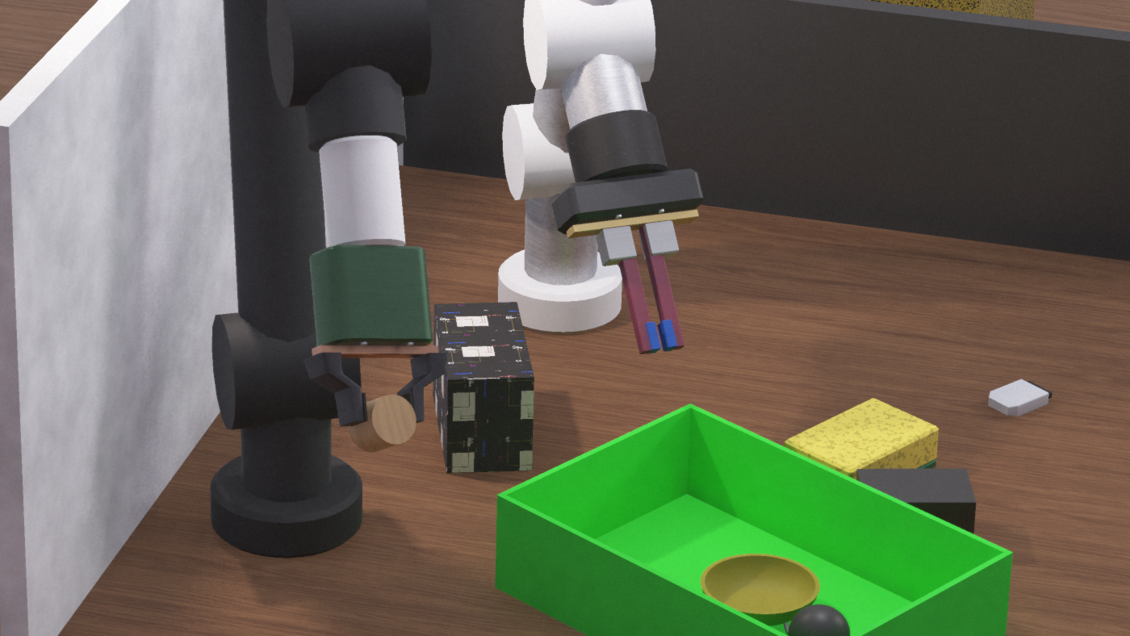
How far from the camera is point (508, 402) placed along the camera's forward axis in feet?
9.819

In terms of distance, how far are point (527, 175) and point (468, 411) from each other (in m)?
0.252

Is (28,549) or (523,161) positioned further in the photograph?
(523,161)

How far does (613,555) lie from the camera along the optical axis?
2765mm

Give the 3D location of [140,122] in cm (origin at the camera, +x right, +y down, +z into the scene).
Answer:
(-29.5, -13.6, 281.6)

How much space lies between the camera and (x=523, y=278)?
3.233 meters

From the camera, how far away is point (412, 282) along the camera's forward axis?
259.7 cm

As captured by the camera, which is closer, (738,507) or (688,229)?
(738,507)

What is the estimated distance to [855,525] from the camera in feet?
9.429

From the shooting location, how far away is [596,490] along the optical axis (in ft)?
9.539

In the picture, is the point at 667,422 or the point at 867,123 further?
the point at 867,123

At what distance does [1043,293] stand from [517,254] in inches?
17.01

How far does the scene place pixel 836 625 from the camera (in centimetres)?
275.6

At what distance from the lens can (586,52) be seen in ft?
9.749

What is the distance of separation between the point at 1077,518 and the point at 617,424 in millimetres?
360

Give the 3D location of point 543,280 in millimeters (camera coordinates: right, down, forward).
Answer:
(-17, -30, 3227)

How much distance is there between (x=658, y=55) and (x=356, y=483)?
0.654 meters
